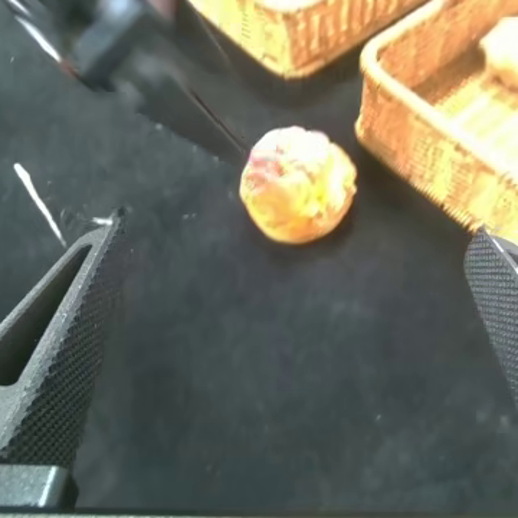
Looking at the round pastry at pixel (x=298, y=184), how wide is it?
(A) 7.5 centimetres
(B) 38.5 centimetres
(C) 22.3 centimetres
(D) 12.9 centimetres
A
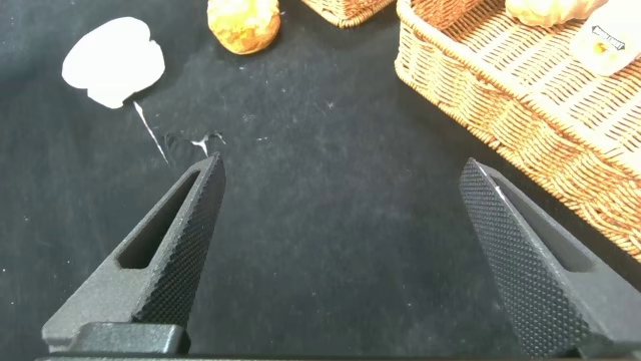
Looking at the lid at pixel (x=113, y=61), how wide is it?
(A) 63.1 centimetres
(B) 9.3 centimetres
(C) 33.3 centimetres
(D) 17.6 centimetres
B
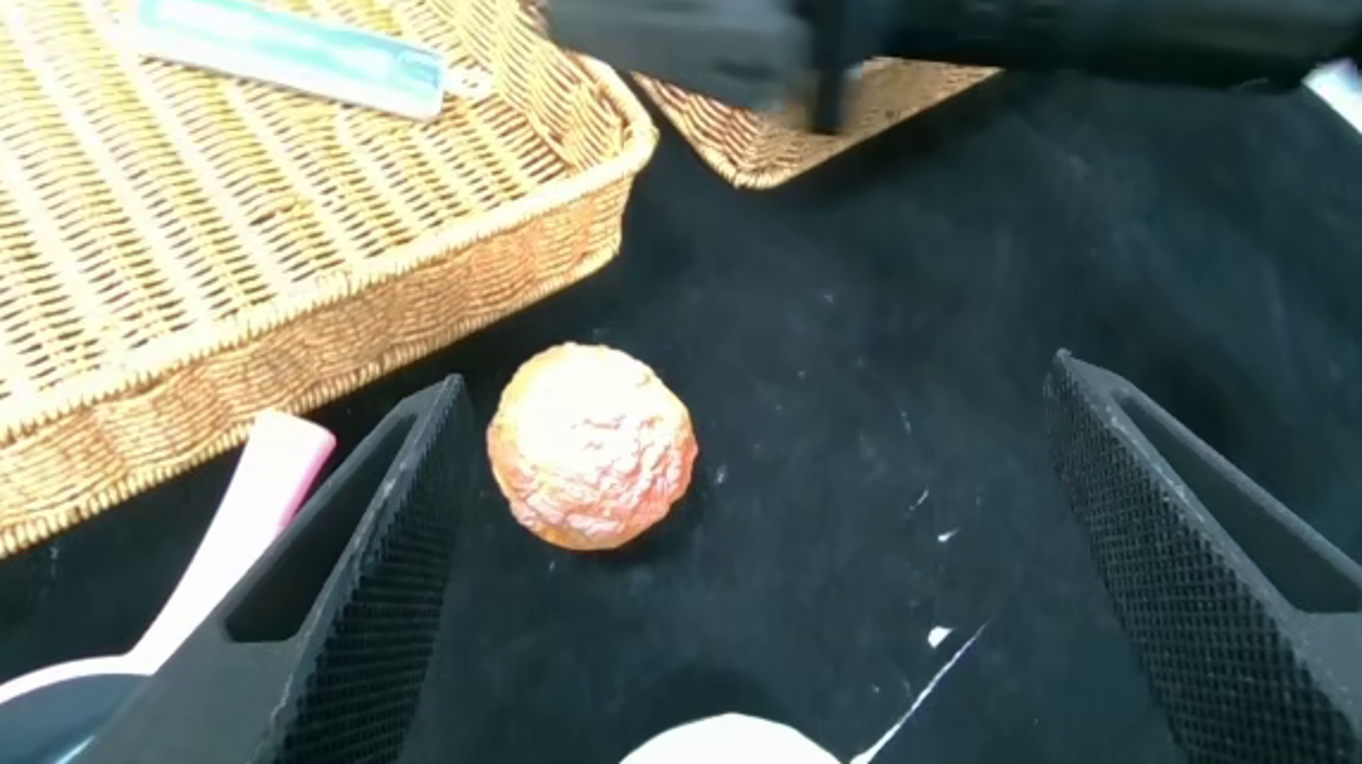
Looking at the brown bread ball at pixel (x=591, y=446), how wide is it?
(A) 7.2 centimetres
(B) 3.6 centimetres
A
